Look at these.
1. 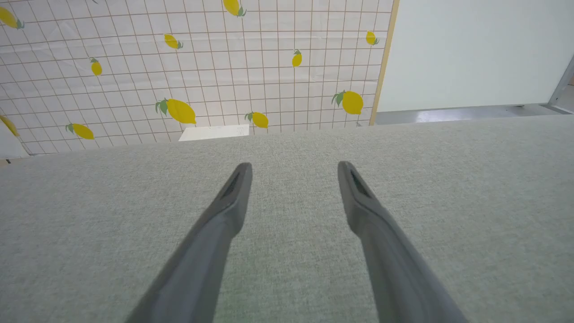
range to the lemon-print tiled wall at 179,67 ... 67 centimetres
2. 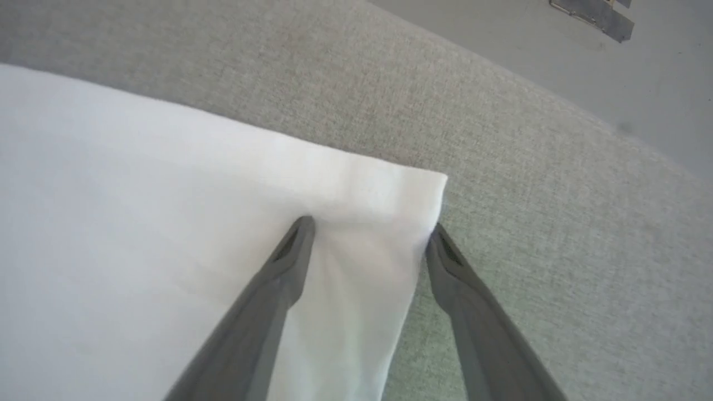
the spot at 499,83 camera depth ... 13 centimetres
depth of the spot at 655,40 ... 47 centimetres
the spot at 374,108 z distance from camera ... 11 centimetres
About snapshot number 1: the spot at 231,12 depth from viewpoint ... 61 centimetres
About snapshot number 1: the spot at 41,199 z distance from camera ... 19 centimetres
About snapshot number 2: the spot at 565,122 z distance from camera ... 12 centimetres
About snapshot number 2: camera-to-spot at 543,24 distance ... 46 centimetres
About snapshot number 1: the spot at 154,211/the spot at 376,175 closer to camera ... the spot at 154,211
